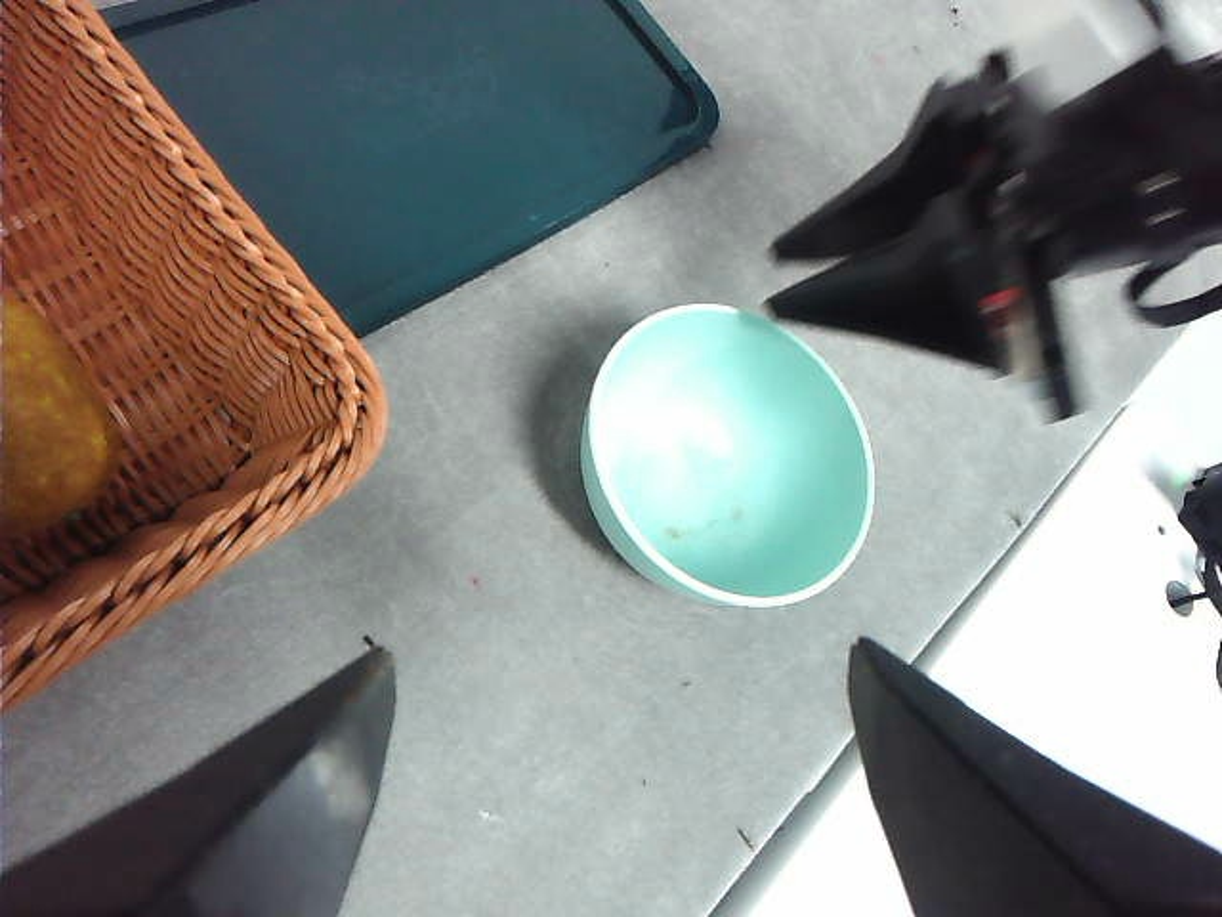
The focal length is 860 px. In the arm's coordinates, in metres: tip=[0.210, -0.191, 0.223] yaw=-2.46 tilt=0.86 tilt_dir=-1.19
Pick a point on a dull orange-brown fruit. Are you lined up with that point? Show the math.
Dull orange-brown fruit: pixel (37, 428)
Where the gripper would land if it went straight down: (436, 796)
Gap right in the picture ≈ -0.126 m
Gap up in the picture ≈ 0.086 m
Picture right, in the arm's axes = (cos(yaw), sin(yaw)) = (cos(-2.46), sin(-2.46)) = (-0.777, -0.630)
Picture up, in the arm's axes = (-sin(yaw), cos(yaw)) = (0.630, -0.777)
Move = gap right · picture right + gap up · picture up = -0.126 · (-0.777, -0.630) + 0.086 · (0.630, -0.777) = (0.152, 0.013) m
New position = tip + move = (0.210, -0.191) + (0.152, 0.013) = (0.362, -0.178) m
Distance to move = √(0.152² + 0.013²) = 0.153 m
Lined up (within 0.02 m)? 0.153 ≥ 0.02, so no
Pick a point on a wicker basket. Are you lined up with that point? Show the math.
Wicker basket: pixel (189, 327)
Where the gripper would land if it went straight down: (436, 796)
Gap right in the picture ≈ -0.101 m
Gap up in the picture ≈ 0.142 m
Picture right, in the arm's axes = (cos(yaw), sin(yaw)) = (cos(-2.46), sin(-2.46)) = (-0.777, -0.630)
Picture up, in the arm's axes = (-sin(yaw), cos(yaw)) = (0.630, -0.777)
Move = gap right · picture right + gap up · picture up = -0.101 · (-0.777, -0.630) + 0.142 · (0.630, -0.777) = (0.168, -0.047) m
New position = tip + move = (0.210, -0.191) + (0.168, -0.047) = (0.378, -0.238) m
Distance to move = √(0.168² + (-0.047)²) = 0.174 m
Lined up (within 0.02 m)? 0.174 ≥ 0.02, so no
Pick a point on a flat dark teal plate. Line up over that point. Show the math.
Flat dark teal plate: pixel (421, 134)
Where the gripper would land if it went straight down: (436, 796)
Gap right in the picture ≈ -0.035 m
Gap up in the picture ≈ 0.268 m
Picture right, in the arm's axes = (cos(yaw), sin(yaw)) = (cos(-2.46), sin(-2.46)) = (-0.777, -0.630)
Picture up, in the arm's axes = (-sin(yaw), cos(yaw)) = (0.630, -0.777)
Move = gap right · picture right + gap up · picture up = -0.035 · (-0.777, -0.630) + 0.268 · (0.630, -0.777) = (0.196, -0.186) m
New position = tip + move = (0.210, -0.191) + (0.196, -0.186) = (0.406, -0.377) m
Distance to move = √(0.196² + (-0.186)²) = 0.270 m
Lined up already (within 0.02 m)? 0.270 ≥ 0.02, so no
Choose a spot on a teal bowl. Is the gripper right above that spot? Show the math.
Teal bowl: pixel (734, 461)
Where the gripper would land if it went straight down: (436, 796)
Gap right in the picture ≈ 0.119 m
Gap up in the picture ≈ 0.143 m
Picture right, in the arm's axes = (cos(yaw), sin(yaw)) = (cos(-2.46), sin(-2.46)) = (-0.777, -0.630)
Picture up, in the arm's axes = (-sin(yaw), cos(yaw)) = (0.630, -0.777)
Move = gap right · picture right + gap up · picture up = 0.119 · (-0.777, -0.630) + 0.143 · (0.630, -0.777) = (-0.002, -0.186) m
New position = tip + move = (0.210, -0.191) + (-0.002, -0.186) = (0.208, -0.377) m
Distance to move = √((-0.002)² + (-0.186)²) = 0.186 m
Lined up (within 0.02 m)? 0.186 ≥ 0.02, so no
